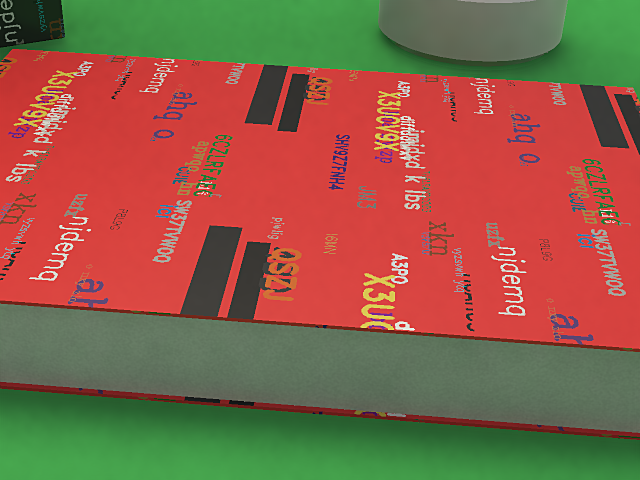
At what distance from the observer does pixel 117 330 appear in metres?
0.24

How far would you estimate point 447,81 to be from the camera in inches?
14.32

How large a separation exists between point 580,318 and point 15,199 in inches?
6.21

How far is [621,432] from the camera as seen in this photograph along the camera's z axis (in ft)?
0.81

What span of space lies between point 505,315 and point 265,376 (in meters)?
0.06

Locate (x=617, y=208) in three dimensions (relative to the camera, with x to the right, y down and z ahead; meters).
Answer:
(0.086, -0.009, 0.288)

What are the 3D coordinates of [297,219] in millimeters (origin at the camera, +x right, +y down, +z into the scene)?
(-6, -6, 277)

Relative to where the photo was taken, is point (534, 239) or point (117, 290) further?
point (534, 239)

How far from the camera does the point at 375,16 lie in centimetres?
50.4

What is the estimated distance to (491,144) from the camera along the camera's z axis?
321mm

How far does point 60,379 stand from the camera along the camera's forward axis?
0.25m

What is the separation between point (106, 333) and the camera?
0.803 feet

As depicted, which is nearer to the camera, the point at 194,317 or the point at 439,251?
the point at 194,317

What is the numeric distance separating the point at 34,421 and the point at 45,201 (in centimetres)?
6.6

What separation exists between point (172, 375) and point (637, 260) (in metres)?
0.13

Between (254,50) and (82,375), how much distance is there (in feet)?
0.79

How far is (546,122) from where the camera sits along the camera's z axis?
0.34 m

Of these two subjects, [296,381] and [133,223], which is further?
[133,223]

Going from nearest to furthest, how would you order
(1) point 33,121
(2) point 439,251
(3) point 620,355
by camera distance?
(3) point 620,355 < (2) point 439,251 < (1) point 33,121

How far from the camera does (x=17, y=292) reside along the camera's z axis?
0.24m

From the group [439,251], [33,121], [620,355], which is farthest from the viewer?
[33,121]

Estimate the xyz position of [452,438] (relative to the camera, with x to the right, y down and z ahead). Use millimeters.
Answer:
(33, 49, 245)

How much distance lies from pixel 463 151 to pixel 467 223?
45mm
